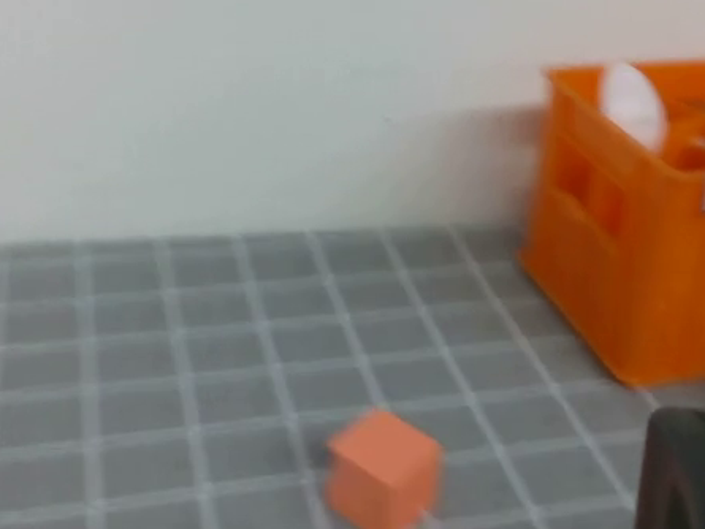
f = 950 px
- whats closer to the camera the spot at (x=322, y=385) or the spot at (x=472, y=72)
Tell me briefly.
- Should be the spot at (x=322, y=385).
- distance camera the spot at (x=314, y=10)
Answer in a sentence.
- The camera is 60.2cm from the spot at (x=314, y=10).
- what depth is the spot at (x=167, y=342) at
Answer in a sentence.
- It's roughly 55.9cm from the lens.
